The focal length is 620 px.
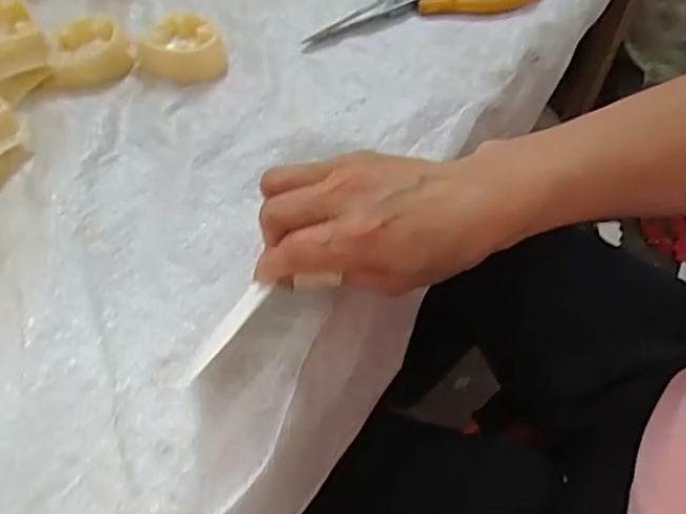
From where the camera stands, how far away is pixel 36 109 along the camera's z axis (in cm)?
41.0

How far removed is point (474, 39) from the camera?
1.434ft

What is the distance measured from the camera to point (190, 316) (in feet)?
1.065

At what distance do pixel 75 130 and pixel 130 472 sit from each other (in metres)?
0.224

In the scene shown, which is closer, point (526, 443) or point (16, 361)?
point (16, 361)

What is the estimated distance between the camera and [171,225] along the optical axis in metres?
0.357

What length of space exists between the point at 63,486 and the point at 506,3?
41.3cm

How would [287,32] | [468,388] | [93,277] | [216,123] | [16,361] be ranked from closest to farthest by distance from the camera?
[16,361] < [93,277] < [216,123] < [287,32] < [468,388]

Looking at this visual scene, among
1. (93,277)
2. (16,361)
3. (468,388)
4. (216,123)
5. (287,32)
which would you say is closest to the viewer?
(16,361)

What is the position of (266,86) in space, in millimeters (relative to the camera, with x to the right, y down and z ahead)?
(-50, -111, 410)

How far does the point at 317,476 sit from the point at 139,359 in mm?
117

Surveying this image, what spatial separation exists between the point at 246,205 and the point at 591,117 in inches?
7.58

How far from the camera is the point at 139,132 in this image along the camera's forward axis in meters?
0.400

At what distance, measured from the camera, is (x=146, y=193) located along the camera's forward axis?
0.371 meters

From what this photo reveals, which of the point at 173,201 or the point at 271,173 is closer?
the point at 271,173

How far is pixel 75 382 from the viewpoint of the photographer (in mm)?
298

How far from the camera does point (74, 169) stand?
37.4cm

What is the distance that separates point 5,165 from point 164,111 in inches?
4.07

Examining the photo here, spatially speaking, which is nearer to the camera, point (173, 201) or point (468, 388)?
point (173, 201)

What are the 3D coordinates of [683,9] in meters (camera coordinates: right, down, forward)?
(0.554, -0.400, 1.029)

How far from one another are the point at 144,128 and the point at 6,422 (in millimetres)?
201

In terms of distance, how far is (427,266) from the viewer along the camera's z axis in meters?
0.292

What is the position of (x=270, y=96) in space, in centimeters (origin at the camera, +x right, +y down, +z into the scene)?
(-4.7, -10.3, 40.5)
